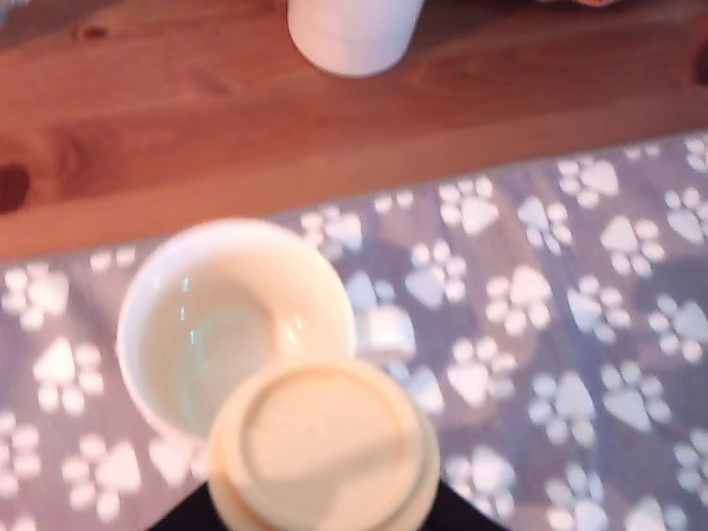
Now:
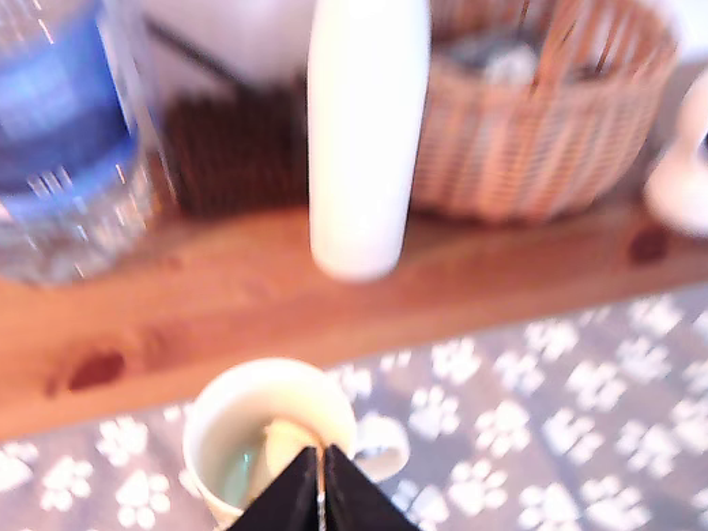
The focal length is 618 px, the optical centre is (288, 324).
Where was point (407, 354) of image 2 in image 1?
[408, 196]
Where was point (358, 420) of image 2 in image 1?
[344, 281]
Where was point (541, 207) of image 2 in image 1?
out of view
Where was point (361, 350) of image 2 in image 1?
[350, 185]
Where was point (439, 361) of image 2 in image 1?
[447, 206]
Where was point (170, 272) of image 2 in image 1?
[88, 46]
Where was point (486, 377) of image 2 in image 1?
[505, 230]
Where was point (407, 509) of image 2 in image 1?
[397, 396]
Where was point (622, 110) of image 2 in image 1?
out of view
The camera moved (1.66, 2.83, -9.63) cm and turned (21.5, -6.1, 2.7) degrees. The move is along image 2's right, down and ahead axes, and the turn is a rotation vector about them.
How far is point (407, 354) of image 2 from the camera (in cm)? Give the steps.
Match in image 1: (408, 196)
Lens distortion: small
With the camera's turn undone = (408, 196) rotated by (-21.5, 6.1, -2.7) degrees = (477, 423)
Disparity in x = 477 - 407 = 70 px
Pixels from centre = 477 - 288 = 189 px
Depth = (focal length * move right - pixels from centre * move ahead) / disparity = (618 * 1.66 - 189 * (-9.63)) / 70 = (1025.88 - (-1820.07)) / 70 = 2845.95 / 70 = 40.7 cm
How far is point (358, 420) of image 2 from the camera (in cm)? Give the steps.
Match in image 1: (344, 281)
Lens distortion: small
With the camera's turn undone = (344, 281) rotated by (-21.5, 6.1, -2.7) degrees = (420, 516)
Disparity in y = 516 - 420 = 96 px
Pixels from centre = 516 - 324 = 192 px
Depth = (focal length * move down - pixels from centre * move ahead) / disparity = (618 * 2.83 - 192 * (-9.63)) / 96 = (1748.94 - (-1848.96)) / 96 = 3597.9 / 96 = 37.5 cm
